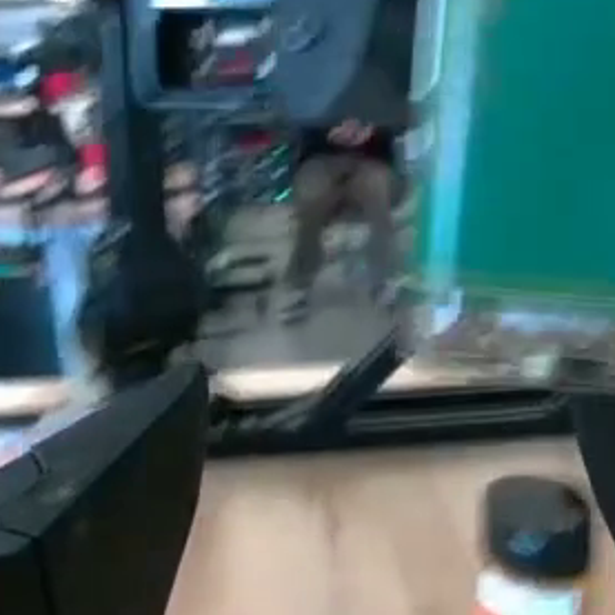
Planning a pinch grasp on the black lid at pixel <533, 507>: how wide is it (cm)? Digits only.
4.0
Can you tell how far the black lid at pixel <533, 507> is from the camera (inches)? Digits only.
11.5
